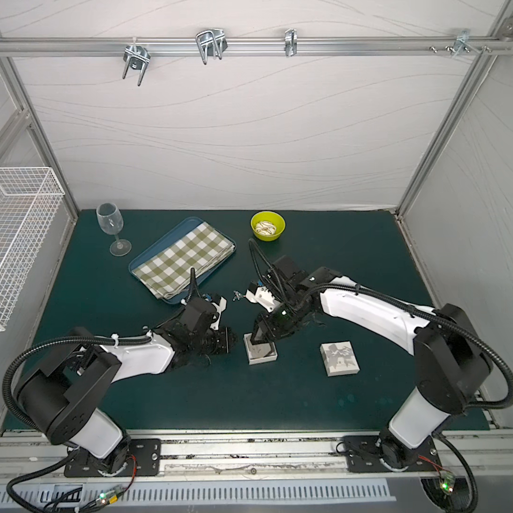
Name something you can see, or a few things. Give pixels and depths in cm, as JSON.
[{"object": "green checked cloth", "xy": [166, 274], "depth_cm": 105.9}, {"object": "white striped item in bowl", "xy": [265, 227], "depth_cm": 115.4}, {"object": "clear wine glass", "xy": [109, 217], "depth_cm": 99.7}, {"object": "blue rectangular tray", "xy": [166, 243], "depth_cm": 114.1}, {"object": "white slotted cable duct", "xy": [53, 496], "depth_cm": 73.1}, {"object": "yellow-green plastic bowl", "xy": [278, 220], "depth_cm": 116.5}]
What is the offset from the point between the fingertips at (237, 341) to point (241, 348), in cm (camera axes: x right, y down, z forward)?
1.3, 2.3, 1.6
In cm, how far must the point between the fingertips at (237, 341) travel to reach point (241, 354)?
4.1
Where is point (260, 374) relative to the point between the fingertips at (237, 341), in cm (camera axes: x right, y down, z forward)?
5.9, 7.9, -1.9
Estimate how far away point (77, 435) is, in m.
0.469
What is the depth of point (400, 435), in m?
0.640
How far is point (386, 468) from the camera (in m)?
0.738
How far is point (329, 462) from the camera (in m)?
0.752
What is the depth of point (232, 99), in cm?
93.8
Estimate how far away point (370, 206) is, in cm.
126.5
